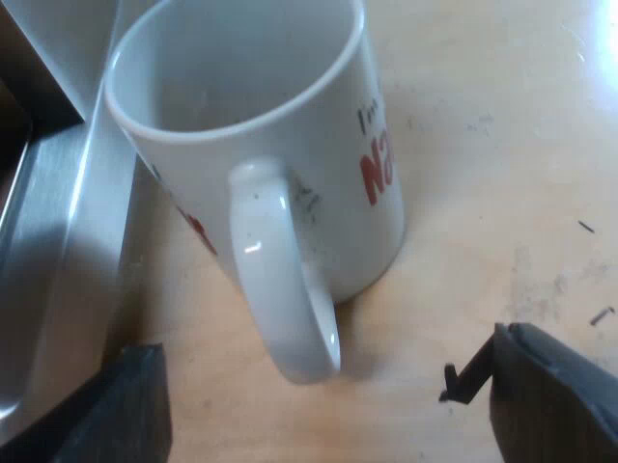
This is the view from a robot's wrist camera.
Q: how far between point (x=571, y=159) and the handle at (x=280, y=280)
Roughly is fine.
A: 6 inches
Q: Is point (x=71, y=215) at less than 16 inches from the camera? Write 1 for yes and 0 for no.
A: 1
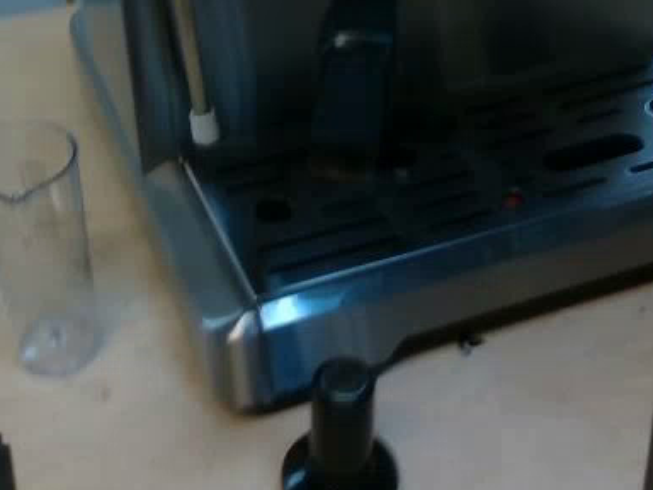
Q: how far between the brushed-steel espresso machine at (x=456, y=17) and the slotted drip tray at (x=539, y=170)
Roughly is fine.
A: 4 inches
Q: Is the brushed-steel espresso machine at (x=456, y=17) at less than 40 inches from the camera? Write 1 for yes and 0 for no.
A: 1
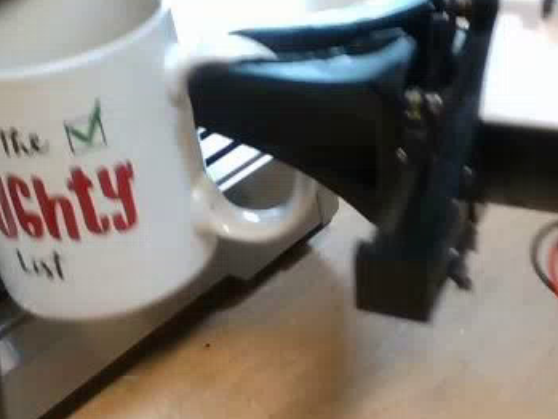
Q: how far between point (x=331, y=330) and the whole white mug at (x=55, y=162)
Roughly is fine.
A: 7 inches
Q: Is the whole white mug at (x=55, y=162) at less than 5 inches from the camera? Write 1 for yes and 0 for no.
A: 0
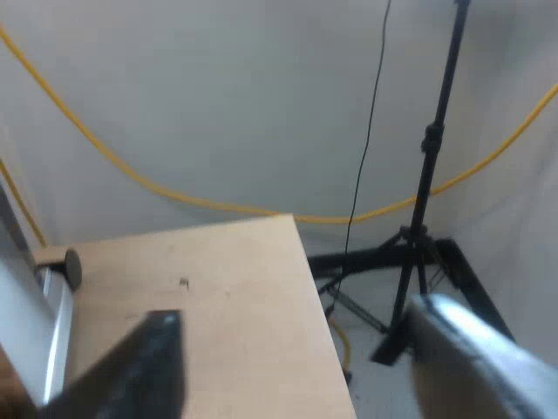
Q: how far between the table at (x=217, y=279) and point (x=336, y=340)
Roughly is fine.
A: 33 inches
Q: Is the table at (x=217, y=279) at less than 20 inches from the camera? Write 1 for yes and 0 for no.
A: 0
